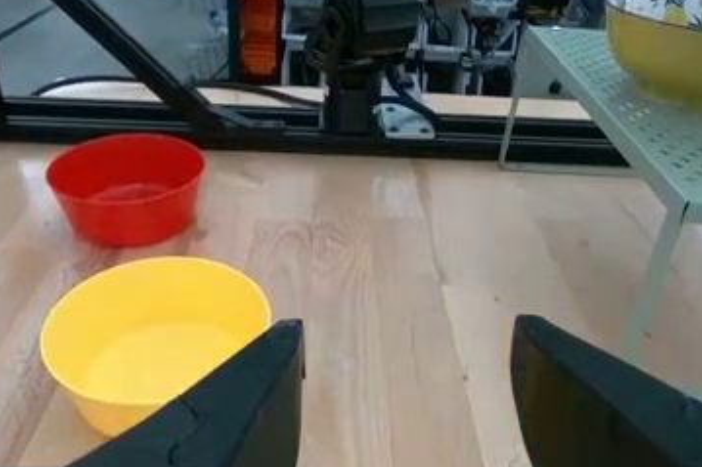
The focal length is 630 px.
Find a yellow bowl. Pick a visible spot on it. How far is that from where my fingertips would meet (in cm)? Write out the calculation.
Where the fingertips would meet: pixel (402, 341), depth ≈ 10.9 cm
Yellow bowl: pixel (157, 319), depth ≈ 39.4 cm
Ahead = object depth − fingertip depth = 39.4 − 10.9 = 28.5 cm
Right of the fingertips ≈ -12.5 cm
Down from the fingertips ≈ 3.5 cm
Distance = √(ahead² + right² + down²) = √(28.5² + (-12.5)² + 3.5²) = 31.3 cm
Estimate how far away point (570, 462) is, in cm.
8.3
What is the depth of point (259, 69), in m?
2.592
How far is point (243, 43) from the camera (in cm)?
255.8
